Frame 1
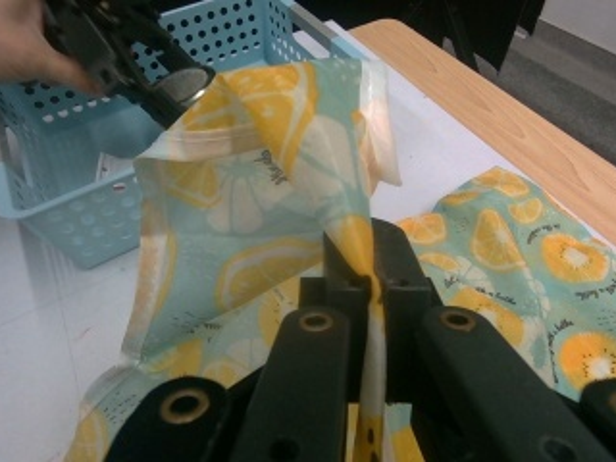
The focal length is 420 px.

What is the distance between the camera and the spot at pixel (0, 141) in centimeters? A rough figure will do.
It's 32 cm away.
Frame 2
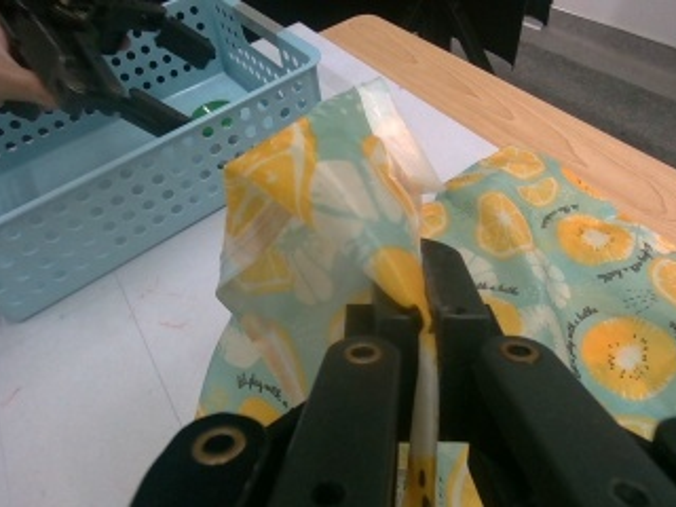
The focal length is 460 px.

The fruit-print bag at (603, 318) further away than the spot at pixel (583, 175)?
No.
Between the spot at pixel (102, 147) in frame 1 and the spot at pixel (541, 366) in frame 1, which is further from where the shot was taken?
The spot at pixel (102, 147) in frame 1 is further away.
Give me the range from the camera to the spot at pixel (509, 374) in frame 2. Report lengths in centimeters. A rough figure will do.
Approximately 6 cm.
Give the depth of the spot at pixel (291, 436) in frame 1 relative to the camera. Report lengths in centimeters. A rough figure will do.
5 cm, roughly.
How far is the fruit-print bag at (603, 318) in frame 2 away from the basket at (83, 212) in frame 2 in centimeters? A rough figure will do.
I'd say 33 cm.
